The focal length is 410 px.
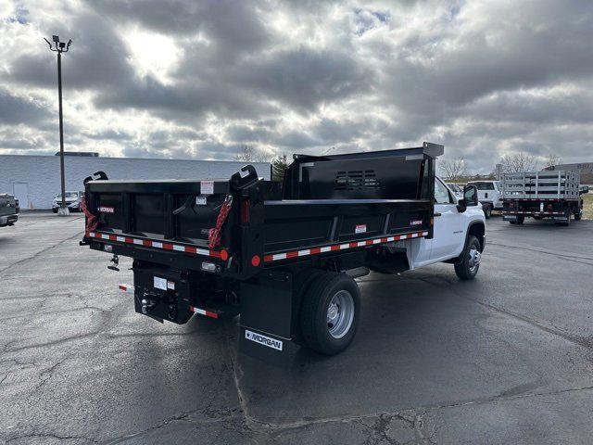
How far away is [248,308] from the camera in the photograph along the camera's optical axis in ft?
13.1

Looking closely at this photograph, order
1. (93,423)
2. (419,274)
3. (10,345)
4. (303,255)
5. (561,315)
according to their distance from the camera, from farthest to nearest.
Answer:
(419,274), (561,315), (10,345), (303,255), (93,423)

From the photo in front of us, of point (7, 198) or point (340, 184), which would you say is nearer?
point (340, 184)

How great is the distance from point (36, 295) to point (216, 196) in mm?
4969

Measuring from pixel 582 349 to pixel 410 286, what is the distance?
305 cm

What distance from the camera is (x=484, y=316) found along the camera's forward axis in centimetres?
566

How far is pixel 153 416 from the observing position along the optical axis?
318cm

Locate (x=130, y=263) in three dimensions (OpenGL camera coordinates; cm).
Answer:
(-390, -97, -958)

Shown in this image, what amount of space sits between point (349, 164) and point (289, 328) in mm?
3437

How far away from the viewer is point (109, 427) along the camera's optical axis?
3041 mm

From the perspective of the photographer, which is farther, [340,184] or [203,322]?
[340,184]

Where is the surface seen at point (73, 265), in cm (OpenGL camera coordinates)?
(-499, -96, -915)

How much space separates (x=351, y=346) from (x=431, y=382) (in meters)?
1.04

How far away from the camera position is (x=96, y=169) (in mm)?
38094

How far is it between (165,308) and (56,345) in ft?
4.62

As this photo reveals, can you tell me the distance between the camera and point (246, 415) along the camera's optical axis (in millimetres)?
3203

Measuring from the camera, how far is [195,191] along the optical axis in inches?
140

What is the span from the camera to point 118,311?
5.75 metres

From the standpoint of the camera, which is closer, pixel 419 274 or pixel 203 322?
pixel 203 322

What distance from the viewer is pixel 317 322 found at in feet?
13.0

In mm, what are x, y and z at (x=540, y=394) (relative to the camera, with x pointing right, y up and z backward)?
(2119, -1491, -3545)

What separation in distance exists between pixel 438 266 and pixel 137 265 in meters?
6.95

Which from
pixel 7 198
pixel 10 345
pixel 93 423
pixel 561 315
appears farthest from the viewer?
pixel 7 198
